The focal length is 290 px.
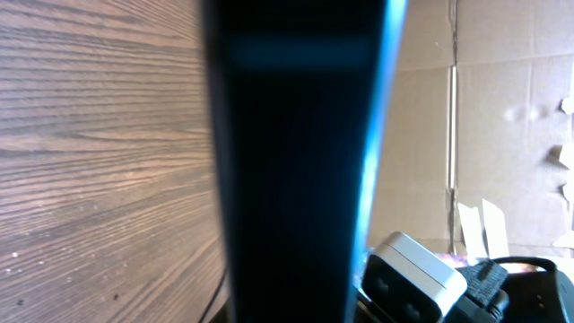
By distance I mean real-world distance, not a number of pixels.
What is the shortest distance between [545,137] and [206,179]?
3.149 ft

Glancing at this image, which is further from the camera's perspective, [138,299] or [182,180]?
[182,180]

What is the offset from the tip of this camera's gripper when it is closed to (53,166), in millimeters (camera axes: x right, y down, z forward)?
(-185, -30, 133)

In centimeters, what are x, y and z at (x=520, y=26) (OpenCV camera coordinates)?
(66.6, -38.8, 82.5)

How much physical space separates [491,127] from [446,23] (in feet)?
1.125

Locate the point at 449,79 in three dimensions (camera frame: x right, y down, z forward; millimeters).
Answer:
(494, -252, 882)

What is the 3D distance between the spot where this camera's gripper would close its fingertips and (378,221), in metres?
0.972

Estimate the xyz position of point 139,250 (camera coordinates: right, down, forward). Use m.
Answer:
(-0.157, 0.094, 0.307)

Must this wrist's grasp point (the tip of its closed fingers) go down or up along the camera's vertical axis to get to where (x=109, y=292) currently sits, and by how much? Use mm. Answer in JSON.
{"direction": "down", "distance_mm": 90}

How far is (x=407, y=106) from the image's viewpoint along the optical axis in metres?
0.923

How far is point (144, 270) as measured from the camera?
313 mm

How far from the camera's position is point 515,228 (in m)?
0.879

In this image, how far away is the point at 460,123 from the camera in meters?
0.886

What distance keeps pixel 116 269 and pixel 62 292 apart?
0.162 ft

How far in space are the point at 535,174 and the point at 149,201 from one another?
1027 mm

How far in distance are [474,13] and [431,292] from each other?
1.005 meters

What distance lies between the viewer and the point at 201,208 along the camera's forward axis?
0.408 meters

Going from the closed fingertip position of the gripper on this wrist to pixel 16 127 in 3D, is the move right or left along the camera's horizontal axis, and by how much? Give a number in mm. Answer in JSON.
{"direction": "left", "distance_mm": 193}

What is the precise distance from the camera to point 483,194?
0.892 metres

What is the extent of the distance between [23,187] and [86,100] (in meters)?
0.086

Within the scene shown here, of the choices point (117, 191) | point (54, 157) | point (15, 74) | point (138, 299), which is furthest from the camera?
point (138, 299)

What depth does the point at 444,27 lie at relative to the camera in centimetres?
87.7

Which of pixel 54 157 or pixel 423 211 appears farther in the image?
pixel 423 211

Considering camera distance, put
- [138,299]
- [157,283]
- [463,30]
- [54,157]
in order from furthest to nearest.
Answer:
[463,30] → [157,283] → [138,299] → [54,157]

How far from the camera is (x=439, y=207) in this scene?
3.065ft

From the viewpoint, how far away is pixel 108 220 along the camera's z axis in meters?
0.272

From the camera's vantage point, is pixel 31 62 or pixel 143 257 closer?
pixel 31 62
